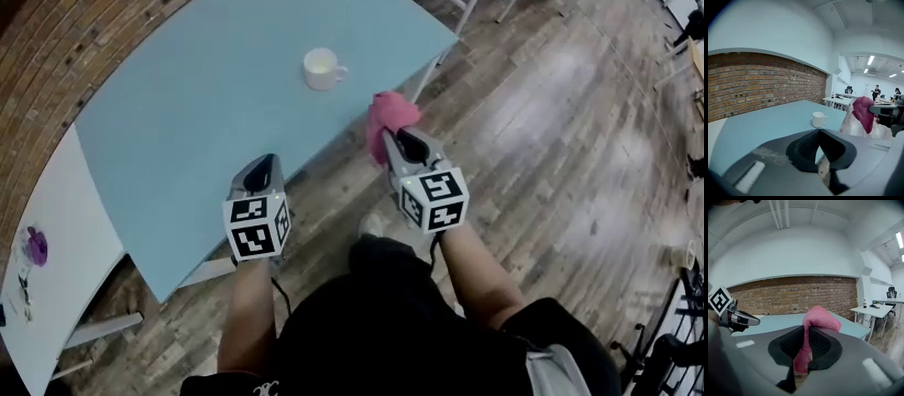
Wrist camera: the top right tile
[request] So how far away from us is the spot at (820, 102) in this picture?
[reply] From the lens, the spot at (820, 102) is about 1600 mm away.
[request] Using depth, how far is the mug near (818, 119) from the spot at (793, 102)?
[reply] The distance of the mug near (818, 119) from the spot at (793, 102) is about 704 mm.
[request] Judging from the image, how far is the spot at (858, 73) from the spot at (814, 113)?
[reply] distance from the spot at (858, 73) to the spot at (814, 113) is roughly 6228 mm
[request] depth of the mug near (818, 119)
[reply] Looking through the camera, the mug near (818, 119) is about 354 mm away.
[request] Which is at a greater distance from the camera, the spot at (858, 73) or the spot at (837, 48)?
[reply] Comparing the spot at (837, 48) and the spot at (858, 73), the more distant object is the spot at (858, 73).
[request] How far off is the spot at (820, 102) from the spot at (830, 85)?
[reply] Measured in 3D, the distance from the spot at (830, 85) to the spot at (820, 102) is 596 mm.
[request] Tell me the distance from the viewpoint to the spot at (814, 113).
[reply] The photo places the spot at (814, 113) at a depth of 411 mm.
